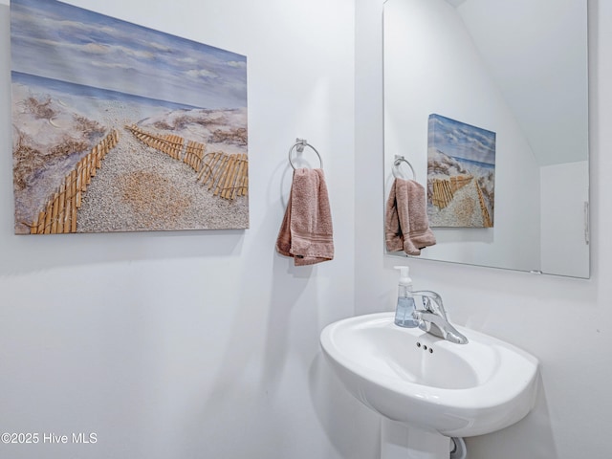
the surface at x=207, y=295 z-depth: 1102 mm.
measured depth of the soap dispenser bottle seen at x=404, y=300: 1078 mm.
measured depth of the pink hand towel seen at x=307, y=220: 1173 mm.
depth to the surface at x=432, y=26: 1142 mm.
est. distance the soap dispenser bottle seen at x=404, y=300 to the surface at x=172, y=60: 925 mm.
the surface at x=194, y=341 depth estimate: 1085 mm.
